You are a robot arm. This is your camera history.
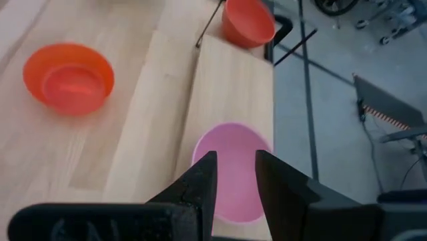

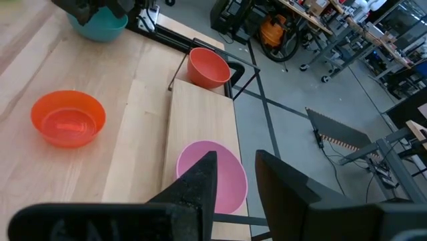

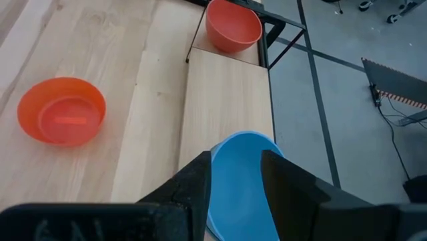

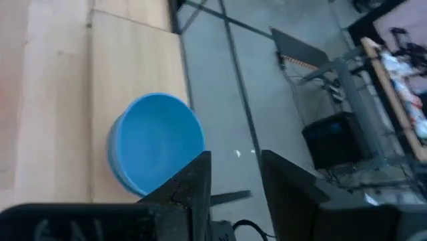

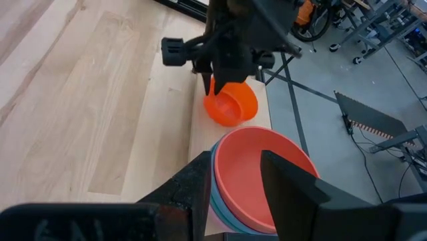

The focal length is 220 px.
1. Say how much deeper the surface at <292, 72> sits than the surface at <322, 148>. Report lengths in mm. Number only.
470
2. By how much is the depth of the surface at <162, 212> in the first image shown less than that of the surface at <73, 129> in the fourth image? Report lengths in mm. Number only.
345
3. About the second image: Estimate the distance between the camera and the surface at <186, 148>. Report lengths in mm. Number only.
405
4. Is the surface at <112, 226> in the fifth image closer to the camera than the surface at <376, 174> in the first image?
yes
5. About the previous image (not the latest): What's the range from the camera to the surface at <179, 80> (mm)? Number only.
499
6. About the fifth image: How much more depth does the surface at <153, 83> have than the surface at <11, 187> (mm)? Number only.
191
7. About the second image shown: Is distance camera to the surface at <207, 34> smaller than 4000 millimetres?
yes
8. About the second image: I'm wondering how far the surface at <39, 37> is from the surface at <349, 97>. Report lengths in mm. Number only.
4577
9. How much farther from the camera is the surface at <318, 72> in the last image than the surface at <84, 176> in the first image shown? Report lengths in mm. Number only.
2448
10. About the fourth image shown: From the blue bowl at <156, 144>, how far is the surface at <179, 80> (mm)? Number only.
186
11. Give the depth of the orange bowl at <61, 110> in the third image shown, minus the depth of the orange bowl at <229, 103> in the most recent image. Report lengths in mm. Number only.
-111
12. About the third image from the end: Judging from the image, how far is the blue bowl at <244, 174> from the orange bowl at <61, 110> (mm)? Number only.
336
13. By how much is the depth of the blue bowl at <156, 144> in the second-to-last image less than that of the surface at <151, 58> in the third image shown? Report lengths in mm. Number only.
112
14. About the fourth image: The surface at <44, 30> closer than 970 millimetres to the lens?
yes
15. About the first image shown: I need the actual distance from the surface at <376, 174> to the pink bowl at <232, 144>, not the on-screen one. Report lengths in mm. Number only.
2333
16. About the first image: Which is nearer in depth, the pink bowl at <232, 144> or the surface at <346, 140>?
pink bowl at <232, 144>
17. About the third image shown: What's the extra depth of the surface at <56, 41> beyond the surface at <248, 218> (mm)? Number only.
100
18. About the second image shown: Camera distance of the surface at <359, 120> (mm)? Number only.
3563
